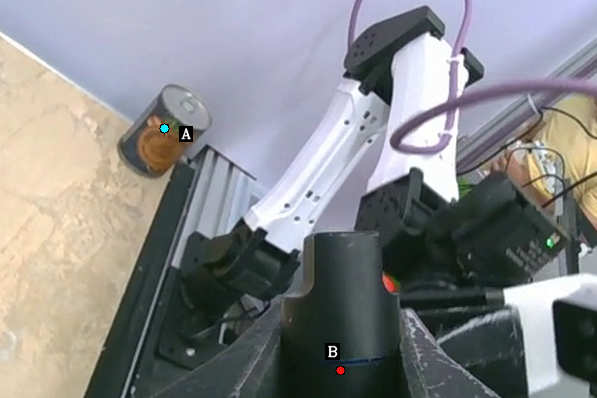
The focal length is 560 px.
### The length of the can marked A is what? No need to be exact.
128 millimeters.

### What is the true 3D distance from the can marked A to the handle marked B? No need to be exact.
662 millimeters.

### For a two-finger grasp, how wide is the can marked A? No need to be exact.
71 millimeters.

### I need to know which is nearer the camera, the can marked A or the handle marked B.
The handle.

